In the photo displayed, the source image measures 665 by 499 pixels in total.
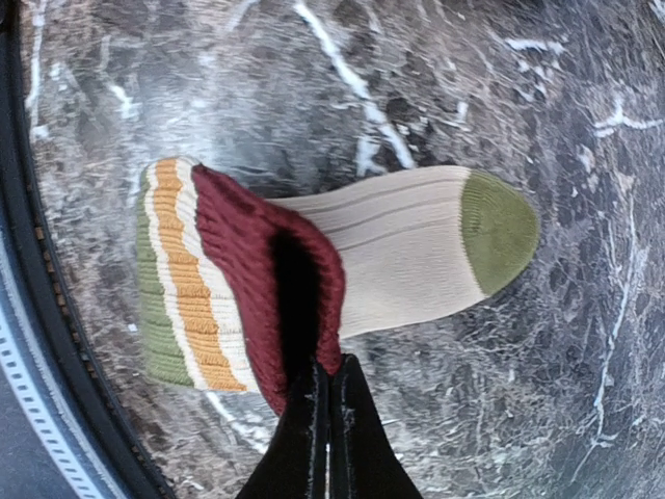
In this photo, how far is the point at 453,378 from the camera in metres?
0.19

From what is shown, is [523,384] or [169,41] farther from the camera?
[523,384]

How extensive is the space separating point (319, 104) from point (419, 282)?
10.1 centimetres

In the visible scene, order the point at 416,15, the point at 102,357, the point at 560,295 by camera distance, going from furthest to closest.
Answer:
the point at 102,357 → the point at 560,295 → the point at 416,15

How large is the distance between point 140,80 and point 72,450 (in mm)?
291

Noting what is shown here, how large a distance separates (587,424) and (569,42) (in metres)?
0.26

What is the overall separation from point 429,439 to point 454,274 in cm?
11.1

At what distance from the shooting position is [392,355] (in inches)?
7.39

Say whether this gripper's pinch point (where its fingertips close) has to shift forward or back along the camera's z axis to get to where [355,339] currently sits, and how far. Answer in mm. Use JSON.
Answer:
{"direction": "forward", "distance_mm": 107}

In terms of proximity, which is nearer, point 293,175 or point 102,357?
point 293,175

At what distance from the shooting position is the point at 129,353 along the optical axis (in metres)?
0.20

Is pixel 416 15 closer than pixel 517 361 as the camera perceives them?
Yes

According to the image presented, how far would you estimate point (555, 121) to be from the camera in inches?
6.29

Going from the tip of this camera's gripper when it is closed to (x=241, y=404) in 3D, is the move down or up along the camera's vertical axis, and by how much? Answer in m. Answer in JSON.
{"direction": "down", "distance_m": 0.064}

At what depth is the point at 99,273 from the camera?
0.624ft

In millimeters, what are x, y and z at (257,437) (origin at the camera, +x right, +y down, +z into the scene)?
(-41, 119, 203)

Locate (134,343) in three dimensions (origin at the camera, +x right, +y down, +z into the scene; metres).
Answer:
(-0.117, 0.058, 0.197)

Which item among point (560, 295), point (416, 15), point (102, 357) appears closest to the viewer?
point (416, 15)

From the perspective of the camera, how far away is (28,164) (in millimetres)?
181

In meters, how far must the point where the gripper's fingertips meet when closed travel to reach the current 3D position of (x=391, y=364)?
0.12

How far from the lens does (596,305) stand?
0.18 m

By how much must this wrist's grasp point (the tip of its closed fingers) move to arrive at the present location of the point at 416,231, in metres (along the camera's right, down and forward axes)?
(0.045, -0.039, 0.089)

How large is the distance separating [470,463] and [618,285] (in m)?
0.15

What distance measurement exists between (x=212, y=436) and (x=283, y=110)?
7.97 inches

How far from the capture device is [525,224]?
0.17m

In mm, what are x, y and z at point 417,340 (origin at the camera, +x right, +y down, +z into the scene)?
(52, 49, 186)

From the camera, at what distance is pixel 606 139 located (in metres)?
0.16
